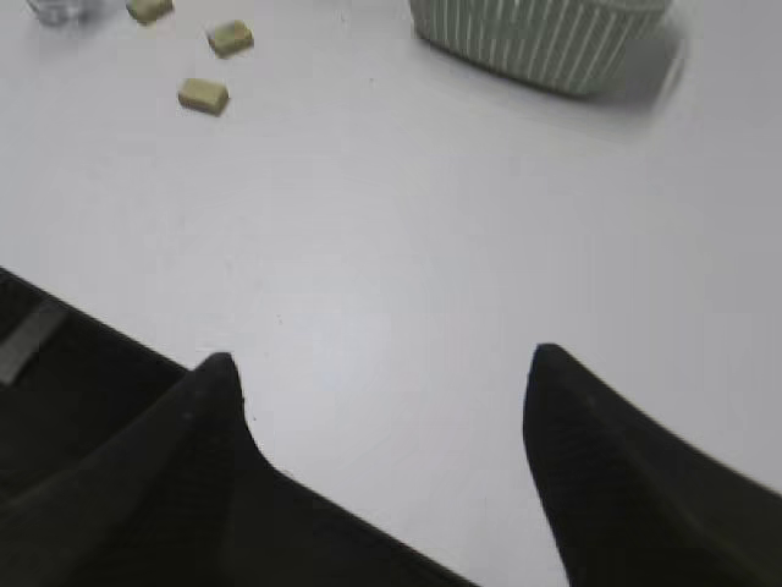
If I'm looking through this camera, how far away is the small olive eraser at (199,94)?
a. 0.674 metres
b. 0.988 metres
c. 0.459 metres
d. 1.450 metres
c
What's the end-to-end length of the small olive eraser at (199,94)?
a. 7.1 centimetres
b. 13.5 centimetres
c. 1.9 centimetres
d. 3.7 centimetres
d
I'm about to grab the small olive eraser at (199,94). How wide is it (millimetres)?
24 millimetres.
